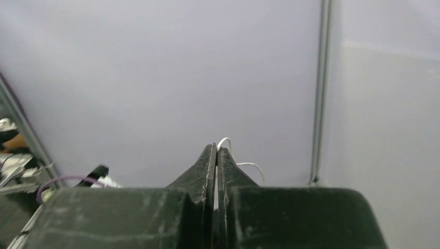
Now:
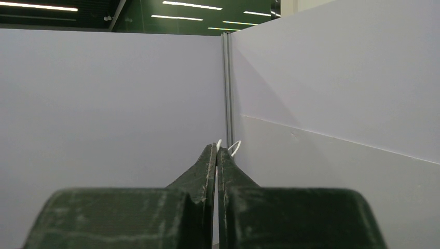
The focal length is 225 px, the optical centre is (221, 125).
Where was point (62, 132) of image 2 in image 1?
[137, 66]
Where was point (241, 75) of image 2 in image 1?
out of view
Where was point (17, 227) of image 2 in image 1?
[113, 152]
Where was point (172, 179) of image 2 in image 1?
[248, 120]
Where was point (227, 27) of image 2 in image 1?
out of view
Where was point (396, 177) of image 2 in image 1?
out of view
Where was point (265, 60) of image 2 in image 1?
out of view
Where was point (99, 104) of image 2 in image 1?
[169, 34]
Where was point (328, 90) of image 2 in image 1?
out of view
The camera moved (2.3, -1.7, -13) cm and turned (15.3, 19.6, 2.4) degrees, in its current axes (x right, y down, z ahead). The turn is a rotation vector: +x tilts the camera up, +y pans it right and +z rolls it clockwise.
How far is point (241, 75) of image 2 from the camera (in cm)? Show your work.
Match in image 1: out of view, so can't triangulate
Depth ≈ 94.7 cm
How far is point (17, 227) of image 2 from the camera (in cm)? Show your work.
Match in image 1: (113, 152)
Lens distortion: small
With the camera's turn undone = (113, 152) rotated by (-15.3, -19.6, -2.4) degrees = (-20, 244)
Disparity in x = -20 − 17 = -37 px
Pixels from centre = -20 − 221 = -241 px
Depth = (focal length × move right − pixels from centre × move ahead) ÷ disparity = (225 × 2.3 − (-241) × (-13)) ÷ (-37) = (517.5 − 3133) ÷ (-37) = -2615.5 ÷ (-37) = 70.7 cm
